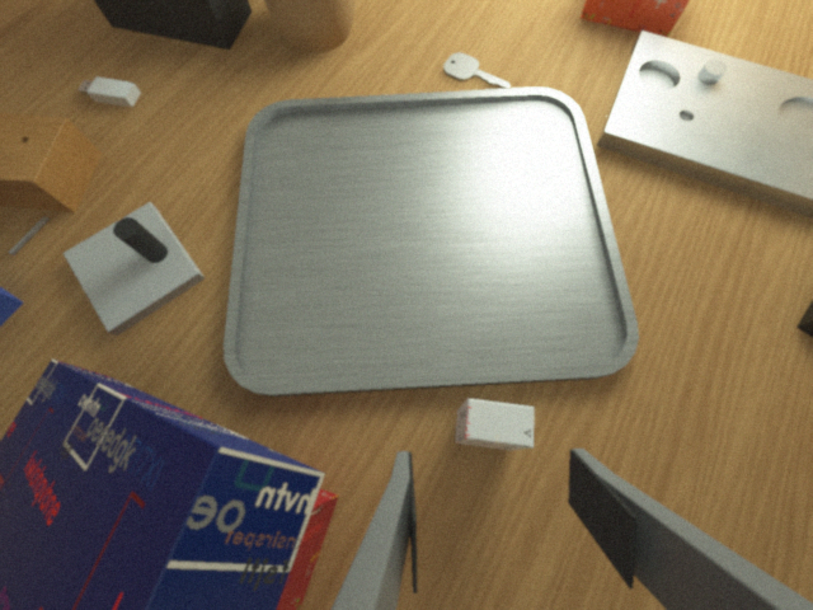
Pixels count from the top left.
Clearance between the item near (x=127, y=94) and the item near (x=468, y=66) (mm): 263 millimetres
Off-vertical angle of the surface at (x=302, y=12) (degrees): 3°
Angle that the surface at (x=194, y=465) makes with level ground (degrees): 38°
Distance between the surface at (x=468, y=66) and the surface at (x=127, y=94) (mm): 288 millimetres
